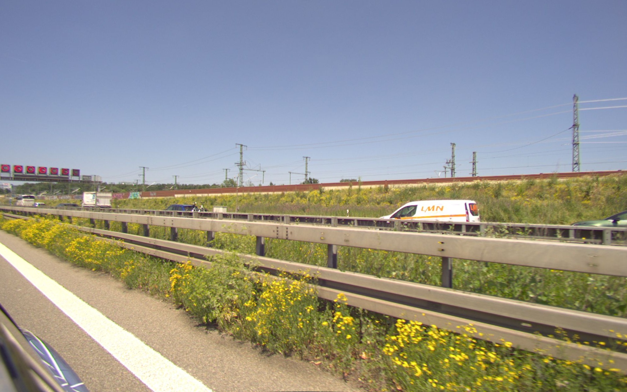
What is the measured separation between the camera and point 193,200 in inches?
2558

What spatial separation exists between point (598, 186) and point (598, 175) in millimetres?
2481

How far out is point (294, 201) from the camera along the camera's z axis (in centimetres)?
4355

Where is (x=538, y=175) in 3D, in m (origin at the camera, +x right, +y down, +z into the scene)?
(19.87, -1.59, 28.21)

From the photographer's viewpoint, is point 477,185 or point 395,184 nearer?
point 477,185

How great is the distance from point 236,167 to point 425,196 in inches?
2121

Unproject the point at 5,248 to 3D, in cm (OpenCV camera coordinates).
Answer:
(-985, 168, 1059)

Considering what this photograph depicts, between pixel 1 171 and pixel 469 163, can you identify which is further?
pixel 1 171

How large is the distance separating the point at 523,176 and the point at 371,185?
1560 cm

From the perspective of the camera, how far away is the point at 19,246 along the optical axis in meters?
11.1

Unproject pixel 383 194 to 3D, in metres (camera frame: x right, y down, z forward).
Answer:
(8.35, -0.07, 36.20)

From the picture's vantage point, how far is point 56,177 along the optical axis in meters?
68.8

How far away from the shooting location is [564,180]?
25730 millimetres

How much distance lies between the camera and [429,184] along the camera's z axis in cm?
3463

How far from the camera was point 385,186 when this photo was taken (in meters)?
38.3

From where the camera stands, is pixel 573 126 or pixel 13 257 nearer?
pixel 13 257

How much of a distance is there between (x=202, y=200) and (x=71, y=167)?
107ft

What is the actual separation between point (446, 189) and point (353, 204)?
9.79 m

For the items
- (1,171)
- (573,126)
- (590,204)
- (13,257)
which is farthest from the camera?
(1,171)

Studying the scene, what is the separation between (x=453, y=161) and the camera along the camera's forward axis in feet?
235

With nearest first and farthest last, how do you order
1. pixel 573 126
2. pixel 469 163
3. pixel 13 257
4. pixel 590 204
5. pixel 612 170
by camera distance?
pixel 13 257
pixel 590 204
pixel 612 170
pixel 573 126
pixel 469 163

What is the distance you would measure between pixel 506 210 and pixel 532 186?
17969mm

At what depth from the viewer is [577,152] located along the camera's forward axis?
35.8 metres
